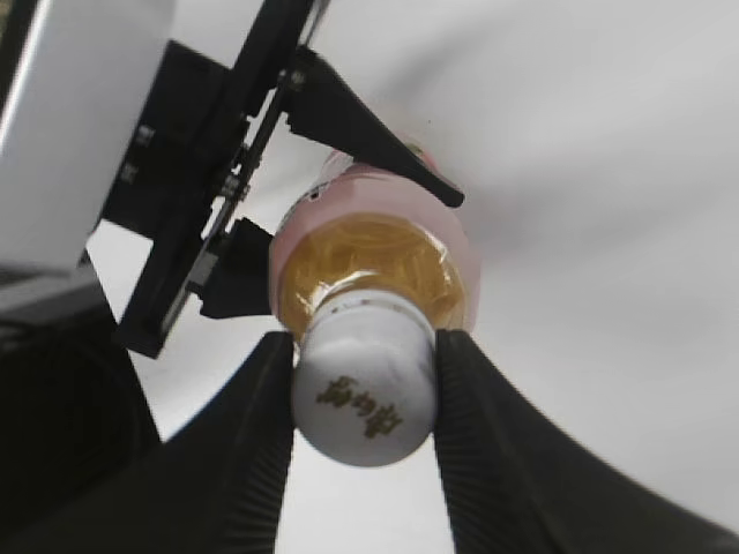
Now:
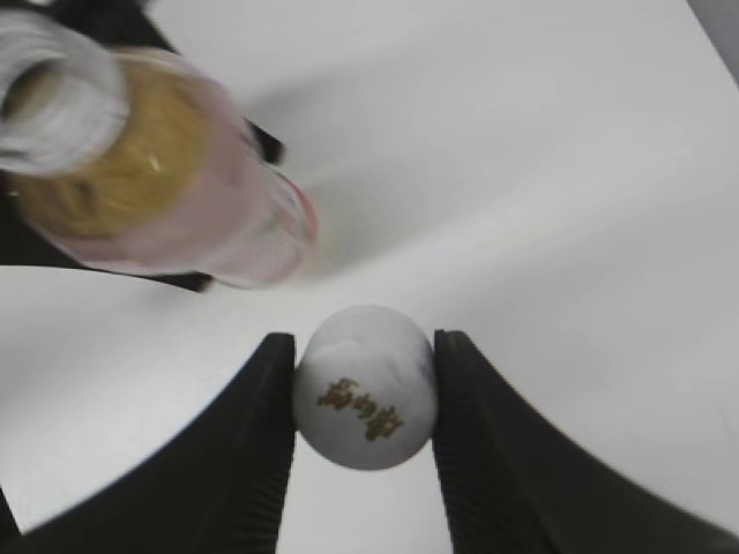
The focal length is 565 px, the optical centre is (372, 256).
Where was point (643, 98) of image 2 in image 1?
out of view
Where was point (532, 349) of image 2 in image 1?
out of view
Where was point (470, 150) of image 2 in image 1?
[692, 18]
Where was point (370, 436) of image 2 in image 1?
moved
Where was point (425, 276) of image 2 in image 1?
[651, 201]
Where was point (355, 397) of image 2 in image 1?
moved
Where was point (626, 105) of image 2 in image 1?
out of view
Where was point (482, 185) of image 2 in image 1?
[716, 62]
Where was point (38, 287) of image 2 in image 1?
hidden
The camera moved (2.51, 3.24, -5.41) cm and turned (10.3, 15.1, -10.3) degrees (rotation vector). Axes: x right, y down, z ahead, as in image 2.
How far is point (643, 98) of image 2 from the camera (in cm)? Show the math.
In image 1: out of view, so can't triangulate
Depth ≈ 40.7 cm
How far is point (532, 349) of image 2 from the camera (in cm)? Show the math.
In image 1: out of view, so can't triangulate
Depth ≈ 36.9 cm
